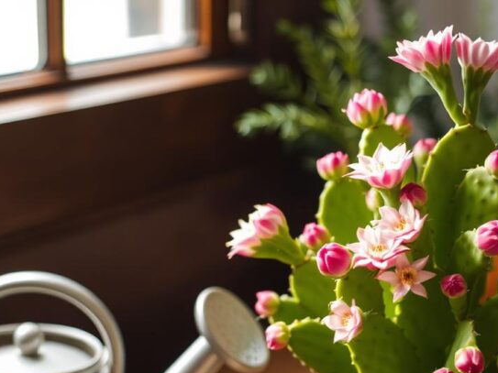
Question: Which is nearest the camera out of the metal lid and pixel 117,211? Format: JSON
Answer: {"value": "metal lid"}

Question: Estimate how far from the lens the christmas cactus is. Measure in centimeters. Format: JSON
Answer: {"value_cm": 94.8}

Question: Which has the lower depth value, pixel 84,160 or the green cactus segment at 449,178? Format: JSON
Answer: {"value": "green cactus segment at 449,178"}

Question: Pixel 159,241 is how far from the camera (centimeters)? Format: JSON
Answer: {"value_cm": 126.6}

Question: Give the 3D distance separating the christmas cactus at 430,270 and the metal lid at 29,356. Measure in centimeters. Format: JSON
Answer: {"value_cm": 26.5}

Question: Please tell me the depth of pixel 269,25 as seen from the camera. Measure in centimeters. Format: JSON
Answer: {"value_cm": 141.9}

